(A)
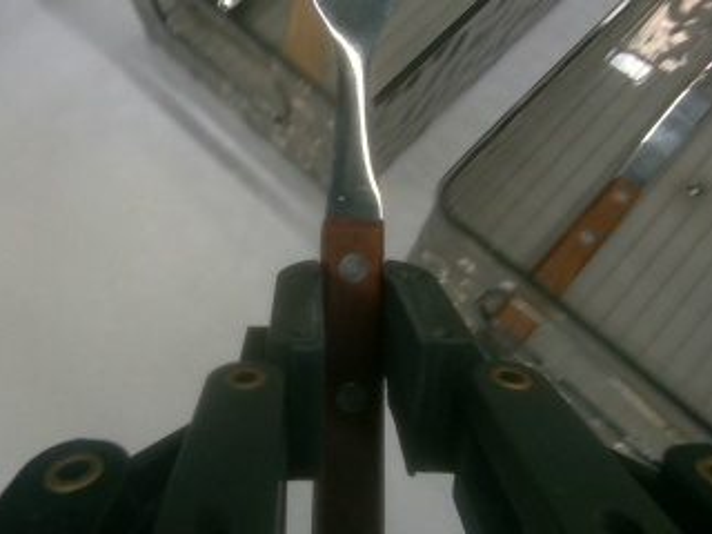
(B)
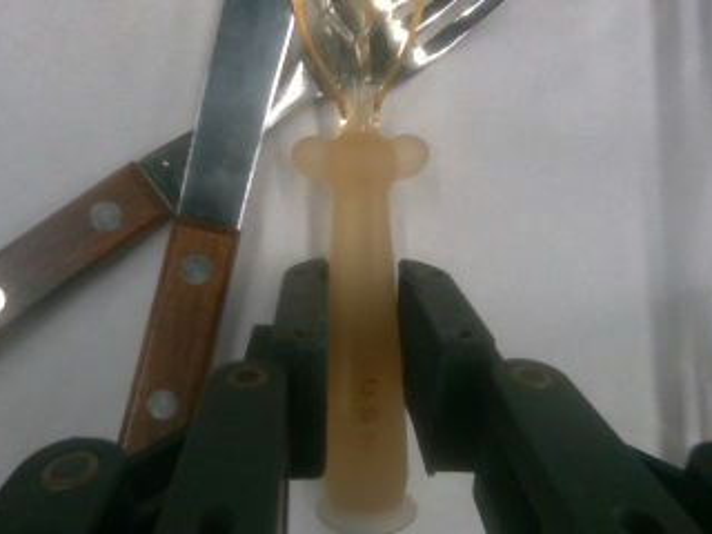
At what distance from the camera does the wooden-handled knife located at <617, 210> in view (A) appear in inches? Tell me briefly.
The depth is 9.0in.

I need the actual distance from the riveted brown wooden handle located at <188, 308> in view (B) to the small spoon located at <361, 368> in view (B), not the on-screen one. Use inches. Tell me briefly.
They're about 1.4in apart.

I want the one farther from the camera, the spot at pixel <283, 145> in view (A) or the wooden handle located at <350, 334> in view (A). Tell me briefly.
Looks like the spot at pixel <283, 145> in view (A).

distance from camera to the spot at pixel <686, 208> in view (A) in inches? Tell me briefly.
It's about 9.5in away.

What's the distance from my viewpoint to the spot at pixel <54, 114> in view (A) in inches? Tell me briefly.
Close to 9.1in.

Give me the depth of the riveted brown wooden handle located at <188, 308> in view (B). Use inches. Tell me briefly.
3.7in, roughly.

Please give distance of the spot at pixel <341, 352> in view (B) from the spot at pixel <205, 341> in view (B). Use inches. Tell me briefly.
Around 1.2in.

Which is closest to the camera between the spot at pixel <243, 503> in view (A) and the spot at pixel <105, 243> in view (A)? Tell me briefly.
The spot at pixel <243, 503> in view (A) is the nearer one.

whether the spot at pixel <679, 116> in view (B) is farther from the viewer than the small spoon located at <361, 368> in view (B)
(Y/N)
Y

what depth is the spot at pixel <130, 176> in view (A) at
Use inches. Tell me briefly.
Maybe 8.9in.

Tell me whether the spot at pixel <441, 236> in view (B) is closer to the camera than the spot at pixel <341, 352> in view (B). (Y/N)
N

